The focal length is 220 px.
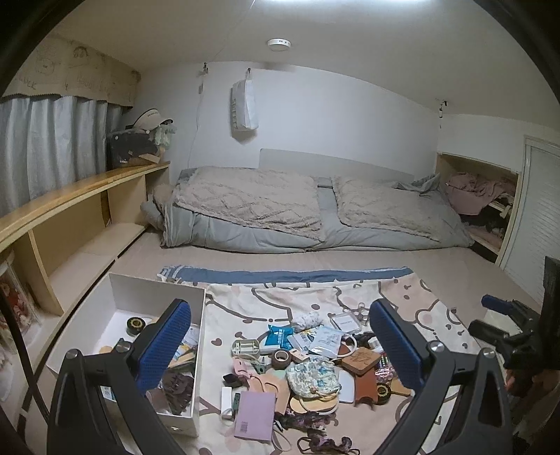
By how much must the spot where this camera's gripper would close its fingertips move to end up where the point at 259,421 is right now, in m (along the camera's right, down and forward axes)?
(-0.030, 0.268, 0.135)

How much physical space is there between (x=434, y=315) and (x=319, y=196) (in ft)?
2.839

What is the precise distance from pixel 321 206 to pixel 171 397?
1.079m

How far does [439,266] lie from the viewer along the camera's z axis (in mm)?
862

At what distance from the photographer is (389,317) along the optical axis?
8.7 centimetres

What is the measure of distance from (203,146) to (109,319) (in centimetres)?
106.5

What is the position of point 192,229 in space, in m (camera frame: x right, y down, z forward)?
(-0.350, -0.044, 0.836)

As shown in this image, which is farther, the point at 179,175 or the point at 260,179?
the point at 179,175

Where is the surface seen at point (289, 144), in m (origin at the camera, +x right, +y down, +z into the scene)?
(0.070, -0.572, 1.199)

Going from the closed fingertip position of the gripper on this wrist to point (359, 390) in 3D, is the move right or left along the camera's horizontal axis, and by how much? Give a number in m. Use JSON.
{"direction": "right", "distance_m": 0.162}

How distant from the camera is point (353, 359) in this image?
40.2 centimetres

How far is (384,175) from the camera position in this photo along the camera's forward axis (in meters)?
1.330

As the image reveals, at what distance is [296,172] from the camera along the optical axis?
4.098 ft

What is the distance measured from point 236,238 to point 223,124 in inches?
28.36

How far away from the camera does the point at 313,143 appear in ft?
3.970

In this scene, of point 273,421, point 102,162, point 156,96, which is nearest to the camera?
point 273,421

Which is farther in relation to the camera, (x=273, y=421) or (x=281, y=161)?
(x=281, y=161)

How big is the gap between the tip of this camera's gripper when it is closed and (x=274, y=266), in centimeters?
69.8

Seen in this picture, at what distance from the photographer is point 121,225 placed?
2.894 feet

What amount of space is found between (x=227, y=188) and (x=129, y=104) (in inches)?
35.53

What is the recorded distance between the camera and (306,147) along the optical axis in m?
1.218

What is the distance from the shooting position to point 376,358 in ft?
1.269

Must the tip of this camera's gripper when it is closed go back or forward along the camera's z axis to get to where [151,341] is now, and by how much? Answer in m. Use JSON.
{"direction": "back", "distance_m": 0.059}

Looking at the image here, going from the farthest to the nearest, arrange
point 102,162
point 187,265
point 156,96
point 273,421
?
point 156,96 → point 102,162 → point 187,265 → point 273,421

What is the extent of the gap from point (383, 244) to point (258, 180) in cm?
72.2

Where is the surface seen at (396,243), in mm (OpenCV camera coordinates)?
(621, 15, 1015)
